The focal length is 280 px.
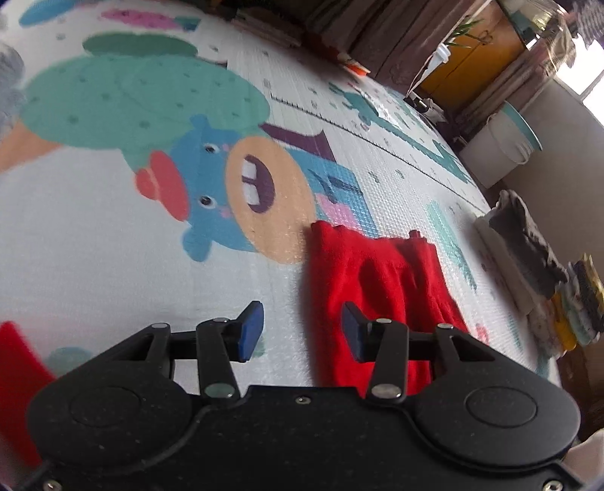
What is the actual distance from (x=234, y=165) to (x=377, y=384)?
0.814 feet

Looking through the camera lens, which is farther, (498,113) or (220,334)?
(498,113)

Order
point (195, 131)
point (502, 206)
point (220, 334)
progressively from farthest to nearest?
point (502, 206) → point (195, 131) → point (220, 334)

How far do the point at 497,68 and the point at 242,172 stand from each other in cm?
200.9

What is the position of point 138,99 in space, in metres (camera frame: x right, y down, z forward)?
(-0.182, -0.160, 0.240)

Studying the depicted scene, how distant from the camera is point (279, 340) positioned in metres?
0.190

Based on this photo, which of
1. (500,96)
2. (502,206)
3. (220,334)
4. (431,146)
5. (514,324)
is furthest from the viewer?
(500,96)

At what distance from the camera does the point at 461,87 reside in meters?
1.406

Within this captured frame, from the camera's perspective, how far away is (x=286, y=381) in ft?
0.575

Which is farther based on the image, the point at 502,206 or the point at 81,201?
the point at 502,206

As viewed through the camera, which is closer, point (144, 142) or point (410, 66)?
point (144, 142)

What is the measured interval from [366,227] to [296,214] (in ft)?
0.328

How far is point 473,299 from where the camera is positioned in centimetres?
41.0

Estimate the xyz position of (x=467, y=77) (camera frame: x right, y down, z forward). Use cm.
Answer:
(105.5, -107.0, 134.0)

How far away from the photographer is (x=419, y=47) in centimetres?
51.2

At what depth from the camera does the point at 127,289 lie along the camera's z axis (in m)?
0.149

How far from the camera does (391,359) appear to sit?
0.073 metres

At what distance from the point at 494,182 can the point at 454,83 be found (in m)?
0.688

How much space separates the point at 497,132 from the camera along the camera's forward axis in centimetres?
113.8

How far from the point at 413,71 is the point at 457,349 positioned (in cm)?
69.0

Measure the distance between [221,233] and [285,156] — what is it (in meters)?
0.151

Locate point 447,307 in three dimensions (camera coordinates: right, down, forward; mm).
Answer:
(175, 76, 305)

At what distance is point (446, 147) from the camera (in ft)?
3.633
